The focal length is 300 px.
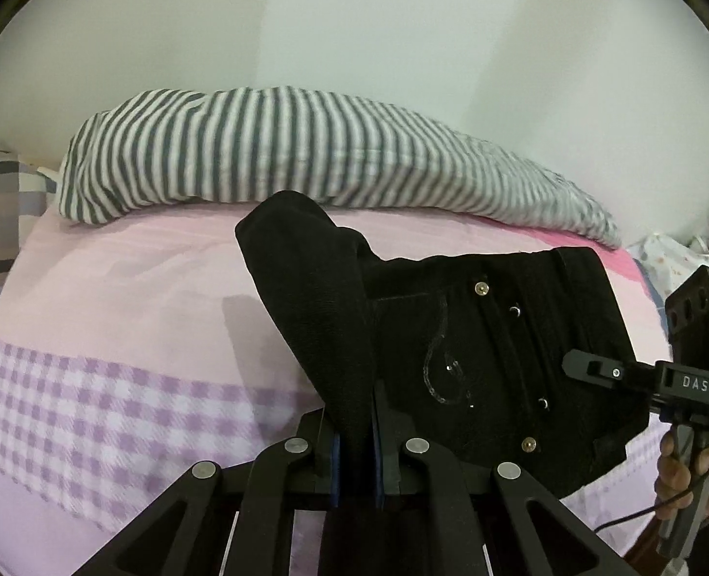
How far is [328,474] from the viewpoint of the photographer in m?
0.069

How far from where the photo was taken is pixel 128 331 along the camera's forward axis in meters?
0.174

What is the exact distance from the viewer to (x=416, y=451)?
0.074m

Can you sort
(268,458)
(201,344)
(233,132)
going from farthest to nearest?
(233,132), (201,344), (268,458)

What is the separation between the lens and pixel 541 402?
14.5cm

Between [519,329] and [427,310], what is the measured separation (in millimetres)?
66

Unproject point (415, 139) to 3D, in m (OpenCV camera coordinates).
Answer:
(0.064, -0.159, 0.287)

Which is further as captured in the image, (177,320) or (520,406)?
(177,320)

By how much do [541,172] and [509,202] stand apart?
4.32 inches

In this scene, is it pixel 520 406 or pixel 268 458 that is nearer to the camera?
pixel 268 458

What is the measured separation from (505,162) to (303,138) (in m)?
0.275

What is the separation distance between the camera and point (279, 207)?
0.450ft

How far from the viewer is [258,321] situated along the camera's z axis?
0.692 ft

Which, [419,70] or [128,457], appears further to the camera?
[419,70]

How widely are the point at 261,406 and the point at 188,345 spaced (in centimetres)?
6.8

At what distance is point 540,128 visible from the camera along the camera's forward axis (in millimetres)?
429

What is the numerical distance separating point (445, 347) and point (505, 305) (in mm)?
57

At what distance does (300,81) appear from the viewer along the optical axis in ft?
1.202

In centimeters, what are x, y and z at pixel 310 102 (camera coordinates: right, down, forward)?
(-4.4, -18.5, 25.6)

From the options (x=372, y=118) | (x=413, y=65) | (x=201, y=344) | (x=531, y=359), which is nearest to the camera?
(x=531, y=359)

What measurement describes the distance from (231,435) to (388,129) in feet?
0.989

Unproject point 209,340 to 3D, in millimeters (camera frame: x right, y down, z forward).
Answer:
(-103, 36, 192)

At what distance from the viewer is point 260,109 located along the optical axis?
0.238 meters
